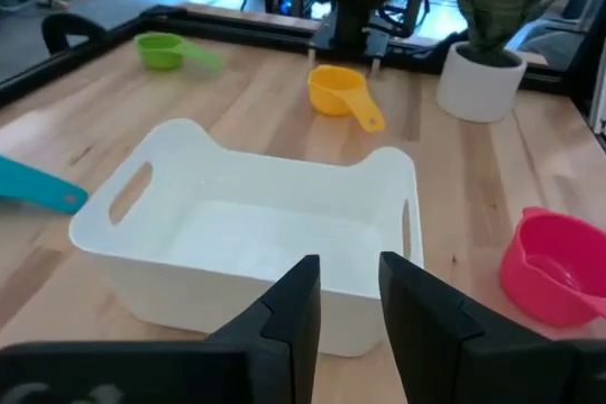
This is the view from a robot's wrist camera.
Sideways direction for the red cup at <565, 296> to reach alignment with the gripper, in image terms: left.
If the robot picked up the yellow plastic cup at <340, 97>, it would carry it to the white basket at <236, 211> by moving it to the left in the frame.
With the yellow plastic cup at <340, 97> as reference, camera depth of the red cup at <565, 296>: closer.
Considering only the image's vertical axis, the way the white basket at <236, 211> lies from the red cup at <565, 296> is up.
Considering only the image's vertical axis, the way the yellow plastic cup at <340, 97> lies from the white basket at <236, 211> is up.
